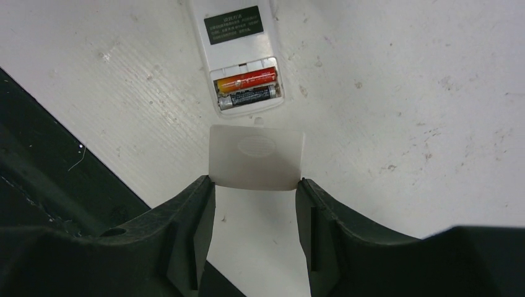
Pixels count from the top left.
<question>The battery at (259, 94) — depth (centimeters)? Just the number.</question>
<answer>19.5</answer>
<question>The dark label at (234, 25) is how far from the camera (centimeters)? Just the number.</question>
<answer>17.8</answer>
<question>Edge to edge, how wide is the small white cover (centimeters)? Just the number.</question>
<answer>4.7</answer>
